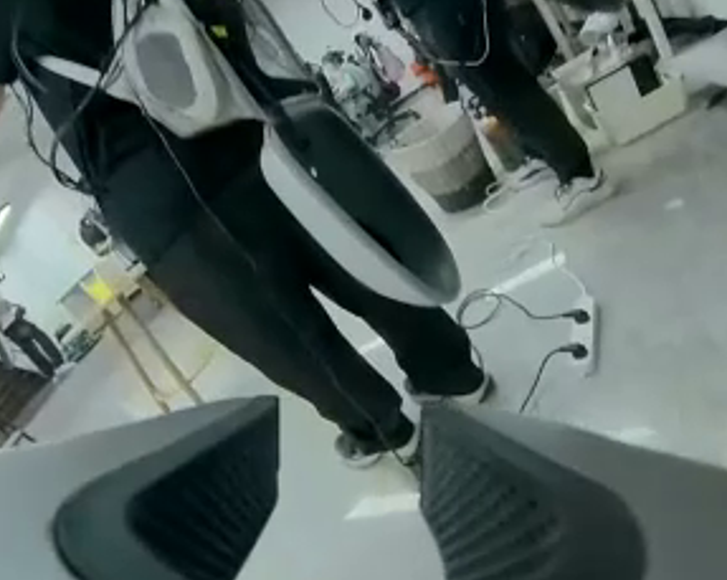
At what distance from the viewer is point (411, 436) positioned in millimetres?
950

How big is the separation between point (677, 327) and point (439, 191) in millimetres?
1172

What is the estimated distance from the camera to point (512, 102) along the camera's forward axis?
103.5cm

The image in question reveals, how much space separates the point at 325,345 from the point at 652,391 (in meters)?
0.658

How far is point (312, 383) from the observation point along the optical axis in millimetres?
766

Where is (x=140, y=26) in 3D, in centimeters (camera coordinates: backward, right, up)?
(-40.6, -31.5, 35.8)

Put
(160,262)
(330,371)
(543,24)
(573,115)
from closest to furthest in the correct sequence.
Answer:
(160,262) < (330,371) < (573,115) < (543,24)

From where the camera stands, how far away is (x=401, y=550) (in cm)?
77.0

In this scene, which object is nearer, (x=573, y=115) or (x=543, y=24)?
(x=573, y=115)

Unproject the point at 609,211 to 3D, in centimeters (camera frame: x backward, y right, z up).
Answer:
(-110.6, 79.7, 22.9)

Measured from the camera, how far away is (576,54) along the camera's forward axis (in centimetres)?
205.2

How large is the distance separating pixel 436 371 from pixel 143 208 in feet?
2.323

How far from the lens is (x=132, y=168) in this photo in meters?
0.529

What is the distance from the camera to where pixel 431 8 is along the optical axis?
920mm

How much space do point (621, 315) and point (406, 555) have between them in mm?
724

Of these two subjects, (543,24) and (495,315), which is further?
(543,24)

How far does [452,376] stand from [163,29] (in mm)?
897

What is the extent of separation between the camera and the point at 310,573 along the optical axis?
33.11 inches

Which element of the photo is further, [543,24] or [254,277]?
[543,24]

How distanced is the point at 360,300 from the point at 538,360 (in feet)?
1.578

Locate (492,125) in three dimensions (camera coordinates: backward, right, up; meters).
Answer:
(-1.590, 0.598, 0.734)

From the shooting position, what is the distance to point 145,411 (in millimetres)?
2202

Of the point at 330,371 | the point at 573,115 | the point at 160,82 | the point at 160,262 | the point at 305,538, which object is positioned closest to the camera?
the point at 160,82
